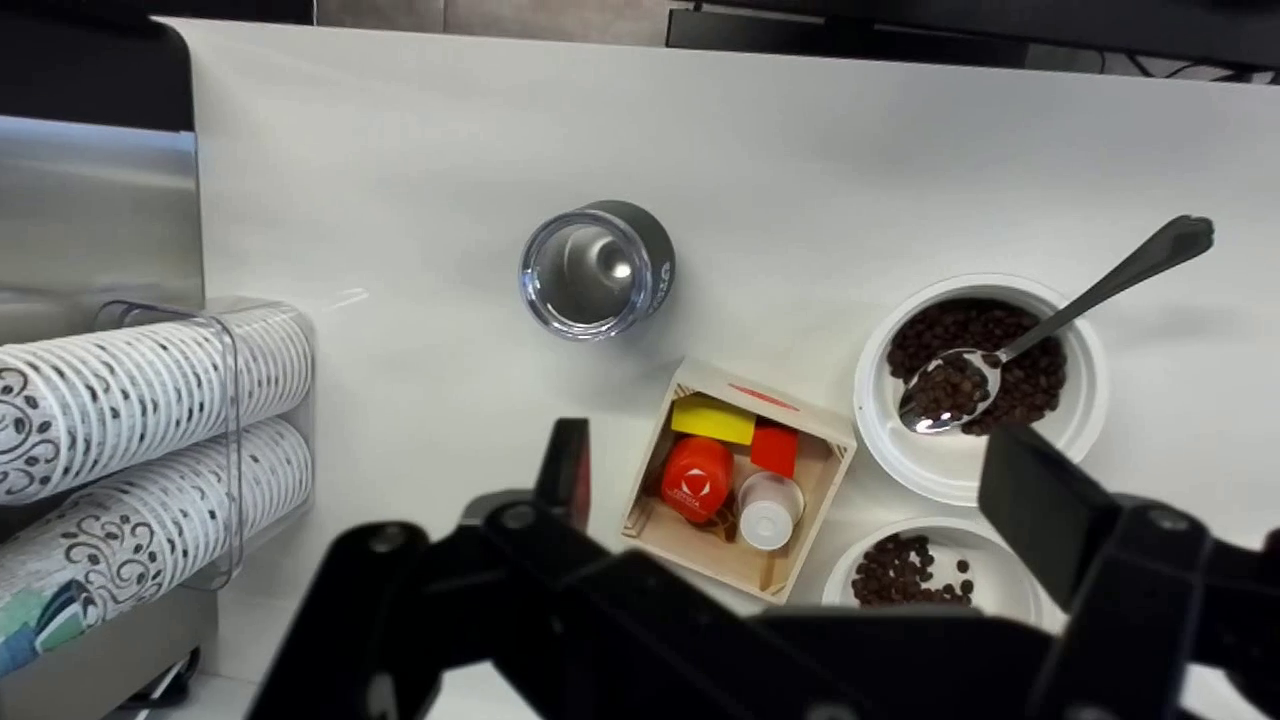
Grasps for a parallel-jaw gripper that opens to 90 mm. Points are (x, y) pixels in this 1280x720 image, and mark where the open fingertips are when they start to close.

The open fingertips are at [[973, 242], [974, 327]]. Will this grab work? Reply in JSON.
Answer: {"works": true}

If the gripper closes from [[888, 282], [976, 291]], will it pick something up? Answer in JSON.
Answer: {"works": false, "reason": "finger_hits_object"}

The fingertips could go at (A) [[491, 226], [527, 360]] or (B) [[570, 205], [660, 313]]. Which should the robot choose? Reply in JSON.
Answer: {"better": "B", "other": "misses"}

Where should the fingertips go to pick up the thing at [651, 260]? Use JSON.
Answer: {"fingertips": [[577, 203], [621, 338]]}

